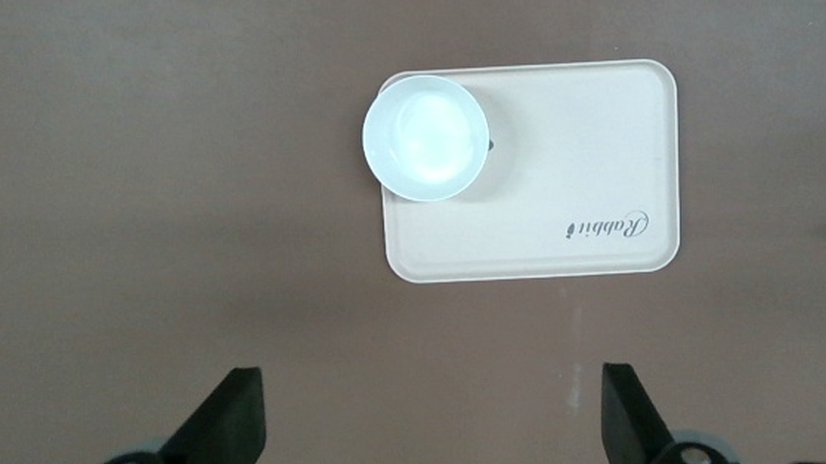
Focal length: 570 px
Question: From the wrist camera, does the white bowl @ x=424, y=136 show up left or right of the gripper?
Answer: Looks like left.

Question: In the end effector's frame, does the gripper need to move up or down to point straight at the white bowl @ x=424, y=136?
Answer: You'd move up.

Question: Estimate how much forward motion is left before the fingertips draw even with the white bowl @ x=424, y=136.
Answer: Roughly 0.418 m ahead of the tips.

